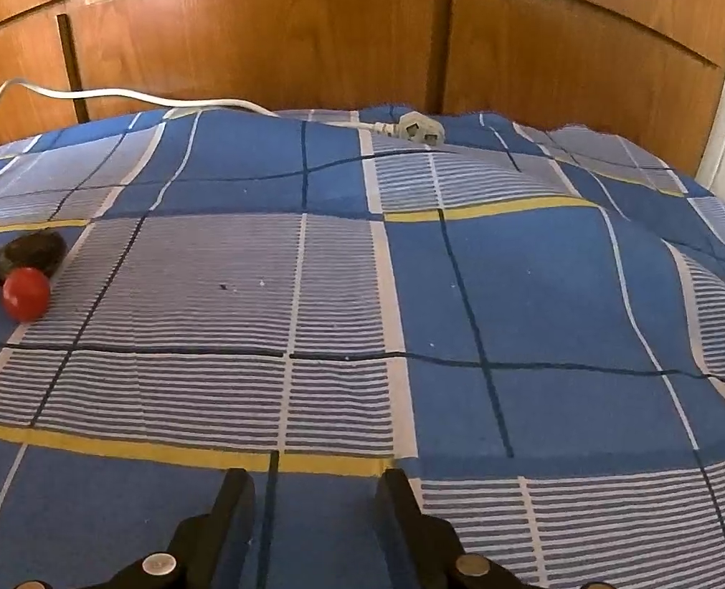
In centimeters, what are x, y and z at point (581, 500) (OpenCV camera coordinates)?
(7.4, 6.4, 12.1)

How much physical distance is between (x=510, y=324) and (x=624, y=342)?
0.062m

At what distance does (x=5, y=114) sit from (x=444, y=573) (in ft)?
1.976

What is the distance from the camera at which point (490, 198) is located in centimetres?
24.2

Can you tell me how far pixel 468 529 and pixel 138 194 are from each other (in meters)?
0.266

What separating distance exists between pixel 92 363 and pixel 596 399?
202 millimetres

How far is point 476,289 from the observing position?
0.202 metres

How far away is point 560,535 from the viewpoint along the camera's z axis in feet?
0.364

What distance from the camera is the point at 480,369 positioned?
16.3 centimetres

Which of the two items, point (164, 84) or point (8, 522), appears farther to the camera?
point (164, 84)

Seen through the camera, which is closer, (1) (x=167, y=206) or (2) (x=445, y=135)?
(1) (x=167, y=206)

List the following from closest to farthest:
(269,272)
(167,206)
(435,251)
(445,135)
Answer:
(269,272) → (435,251) → (167,206) → (445,135)

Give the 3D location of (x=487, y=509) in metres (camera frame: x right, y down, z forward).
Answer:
(0.039, 0.063, 0.117)

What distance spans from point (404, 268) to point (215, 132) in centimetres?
20.2

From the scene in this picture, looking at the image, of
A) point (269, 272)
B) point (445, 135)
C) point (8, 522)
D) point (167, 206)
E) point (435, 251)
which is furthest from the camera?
point (445, 135)

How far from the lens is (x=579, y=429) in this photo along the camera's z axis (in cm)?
14.4

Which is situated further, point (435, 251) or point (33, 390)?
point (435, 251)

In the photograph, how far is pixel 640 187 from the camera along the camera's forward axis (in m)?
0.355

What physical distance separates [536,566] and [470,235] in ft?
0.563

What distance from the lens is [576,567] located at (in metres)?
0.102

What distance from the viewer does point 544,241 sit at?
223mm

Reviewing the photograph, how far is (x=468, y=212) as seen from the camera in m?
0.244

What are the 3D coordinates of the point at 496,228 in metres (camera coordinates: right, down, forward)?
(0.074, -0.038, 0.234)
